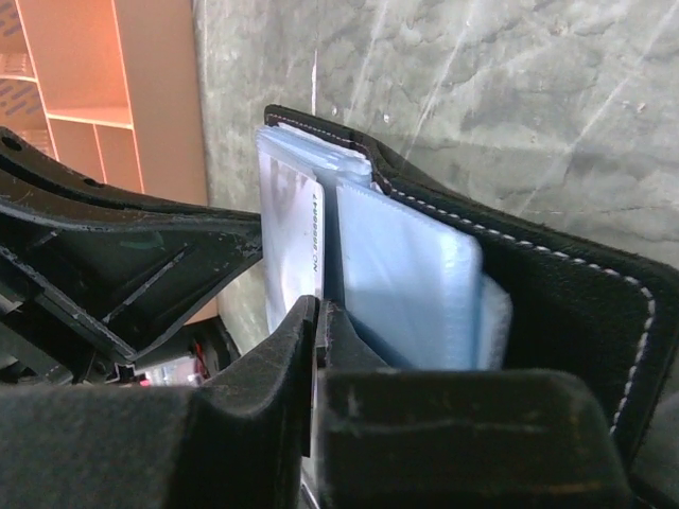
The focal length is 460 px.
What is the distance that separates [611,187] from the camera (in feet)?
0.246

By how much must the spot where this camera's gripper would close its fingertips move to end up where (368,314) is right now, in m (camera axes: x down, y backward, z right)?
(-0.002, 0.025, 0.014)

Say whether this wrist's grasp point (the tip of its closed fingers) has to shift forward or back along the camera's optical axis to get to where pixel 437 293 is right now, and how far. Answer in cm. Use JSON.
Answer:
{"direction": "back", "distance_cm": 5.5}

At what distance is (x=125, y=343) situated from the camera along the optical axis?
191 mm

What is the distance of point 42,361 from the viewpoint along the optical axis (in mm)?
174

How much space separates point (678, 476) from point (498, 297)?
1.58 inches

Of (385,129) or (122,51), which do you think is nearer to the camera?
(385,129)

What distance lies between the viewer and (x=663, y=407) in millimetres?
75

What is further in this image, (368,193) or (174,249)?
(174,249)

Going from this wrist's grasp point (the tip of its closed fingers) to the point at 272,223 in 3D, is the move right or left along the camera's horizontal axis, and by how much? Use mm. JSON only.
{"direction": "left", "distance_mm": 20}

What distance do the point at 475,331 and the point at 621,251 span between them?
29 mm

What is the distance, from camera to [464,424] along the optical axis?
0.033 metres

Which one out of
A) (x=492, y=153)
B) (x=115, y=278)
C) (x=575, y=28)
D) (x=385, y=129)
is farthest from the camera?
(x=115, y=278)

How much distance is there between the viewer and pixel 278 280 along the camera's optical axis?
182mm

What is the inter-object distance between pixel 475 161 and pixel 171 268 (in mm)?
142

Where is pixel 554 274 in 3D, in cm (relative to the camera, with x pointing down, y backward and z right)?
(0.3, -8.0, 3.7)

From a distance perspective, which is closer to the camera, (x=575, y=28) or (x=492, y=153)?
(x=575, y=28)

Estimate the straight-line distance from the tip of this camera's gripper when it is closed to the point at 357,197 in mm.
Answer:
46

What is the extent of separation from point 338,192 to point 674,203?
7.9 cm

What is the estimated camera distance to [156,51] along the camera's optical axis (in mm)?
267

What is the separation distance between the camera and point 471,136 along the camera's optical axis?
9.9cm

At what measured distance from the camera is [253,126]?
0.712ft

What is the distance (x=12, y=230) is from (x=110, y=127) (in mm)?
156

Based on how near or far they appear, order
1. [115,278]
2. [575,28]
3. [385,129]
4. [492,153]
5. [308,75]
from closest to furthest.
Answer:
[575,28] → [492,153] → [385,129] → [308,75] → [115,278]

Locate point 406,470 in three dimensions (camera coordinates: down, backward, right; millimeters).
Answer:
(15, -31, 5)

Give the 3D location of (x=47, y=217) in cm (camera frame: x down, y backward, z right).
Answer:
(-1.3, -16.3, -10.4)

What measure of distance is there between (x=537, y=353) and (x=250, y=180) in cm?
17.9
